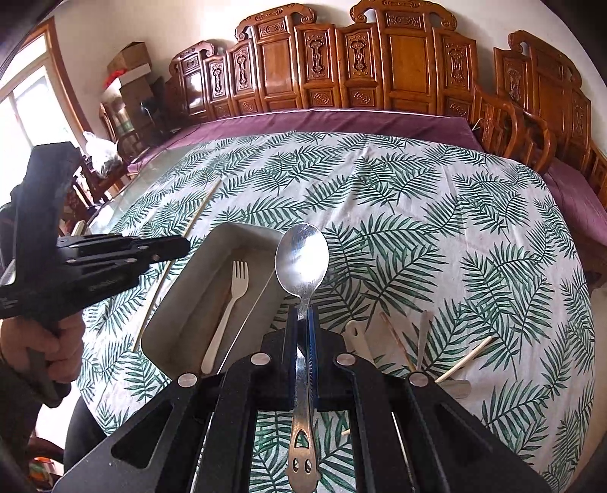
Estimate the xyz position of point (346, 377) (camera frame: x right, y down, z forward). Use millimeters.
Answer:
(16, 43, 74)

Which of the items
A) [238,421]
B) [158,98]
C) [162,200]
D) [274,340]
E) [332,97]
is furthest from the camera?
[158,98]

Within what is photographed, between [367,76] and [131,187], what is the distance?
1144 millimetres

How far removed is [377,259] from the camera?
29.1 cm

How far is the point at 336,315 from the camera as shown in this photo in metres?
0.26

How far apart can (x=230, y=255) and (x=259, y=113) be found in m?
1.18

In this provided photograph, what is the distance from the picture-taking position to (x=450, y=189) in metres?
0.35

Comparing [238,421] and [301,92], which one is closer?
[238,421]

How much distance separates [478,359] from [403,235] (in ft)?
0.64

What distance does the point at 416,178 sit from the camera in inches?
15.01

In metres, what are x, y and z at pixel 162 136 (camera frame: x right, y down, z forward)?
(-1.046, -0.897, 1.361)

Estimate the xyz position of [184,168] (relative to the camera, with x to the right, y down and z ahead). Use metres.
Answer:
(-0.359, -0.268, 0.613)

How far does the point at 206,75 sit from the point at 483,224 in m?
1.74

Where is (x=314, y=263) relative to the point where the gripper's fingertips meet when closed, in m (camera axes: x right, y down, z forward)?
(0.006, -0.032, 0.016)

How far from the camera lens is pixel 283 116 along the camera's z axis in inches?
40.83

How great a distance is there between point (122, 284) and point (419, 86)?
1240mm

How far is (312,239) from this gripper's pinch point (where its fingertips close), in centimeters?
5.2

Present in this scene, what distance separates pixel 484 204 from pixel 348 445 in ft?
1.37

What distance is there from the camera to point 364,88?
905mm

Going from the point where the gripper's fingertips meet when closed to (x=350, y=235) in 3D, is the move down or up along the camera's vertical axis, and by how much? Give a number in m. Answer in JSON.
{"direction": "up", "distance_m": 0.065}

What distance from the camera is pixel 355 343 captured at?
231 mm

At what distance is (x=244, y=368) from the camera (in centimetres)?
7.3

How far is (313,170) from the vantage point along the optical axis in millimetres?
445

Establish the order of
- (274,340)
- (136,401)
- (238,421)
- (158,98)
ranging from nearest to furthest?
(238,421)
(274,340)
(136,401)
(158,98)

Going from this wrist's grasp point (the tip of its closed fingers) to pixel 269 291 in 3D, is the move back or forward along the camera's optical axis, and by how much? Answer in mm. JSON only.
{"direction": "forward", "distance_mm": 111}

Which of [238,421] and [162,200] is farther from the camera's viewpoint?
[162,200]
